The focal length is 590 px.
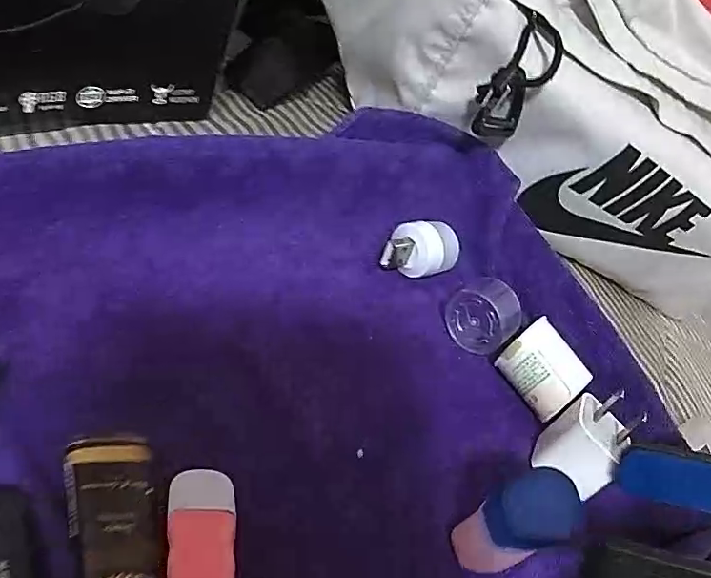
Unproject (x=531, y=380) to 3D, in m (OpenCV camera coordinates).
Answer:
(0.069, 0.031, 0.218)

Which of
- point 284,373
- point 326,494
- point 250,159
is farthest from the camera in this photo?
point 250,159

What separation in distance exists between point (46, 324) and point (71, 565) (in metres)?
0.078

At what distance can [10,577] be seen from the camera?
0.100 meters

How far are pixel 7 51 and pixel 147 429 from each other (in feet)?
0.567

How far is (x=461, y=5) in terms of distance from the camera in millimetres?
246

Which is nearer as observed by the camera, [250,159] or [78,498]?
[78,498]

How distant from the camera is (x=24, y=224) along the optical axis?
17.1 cm

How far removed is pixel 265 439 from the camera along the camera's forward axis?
0.544ft

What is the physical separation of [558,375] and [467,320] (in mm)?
42

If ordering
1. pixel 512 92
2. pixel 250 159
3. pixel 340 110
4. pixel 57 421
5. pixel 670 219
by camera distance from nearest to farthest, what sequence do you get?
pixel 57 421
pixel 250 159
pixel 512 92
pixel 670 219
pixel 340 110

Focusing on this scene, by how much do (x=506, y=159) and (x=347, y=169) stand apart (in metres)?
0.093

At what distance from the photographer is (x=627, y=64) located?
0.942 feet

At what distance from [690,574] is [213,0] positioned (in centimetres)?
27.4

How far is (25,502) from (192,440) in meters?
0.051

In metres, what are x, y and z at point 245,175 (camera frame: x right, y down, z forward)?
(-0.039, -0.044, 0.219)

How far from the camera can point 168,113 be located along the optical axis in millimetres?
276

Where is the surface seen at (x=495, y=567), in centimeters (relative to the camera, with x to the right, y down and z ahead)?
(4.6, 8.0, 16.0)

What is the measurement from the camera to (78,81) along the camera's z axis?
233 millimetres

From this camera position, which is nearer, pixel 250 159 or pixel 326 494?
pixel 326 494

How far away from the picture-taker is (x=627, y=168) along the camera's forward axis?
28.6 cm

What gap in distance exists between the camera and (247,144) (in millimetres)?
217
